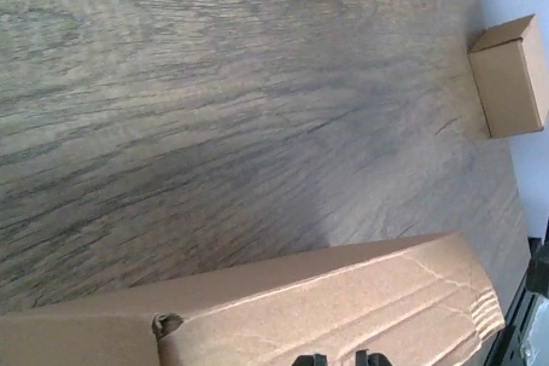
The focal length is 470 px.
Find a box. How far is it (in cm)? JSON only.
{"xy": [509, 67], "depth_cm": 52.9}
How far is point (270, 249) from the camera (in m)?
0.258
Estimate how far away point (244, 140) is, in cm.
24.9
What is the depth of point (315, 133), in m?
0.300
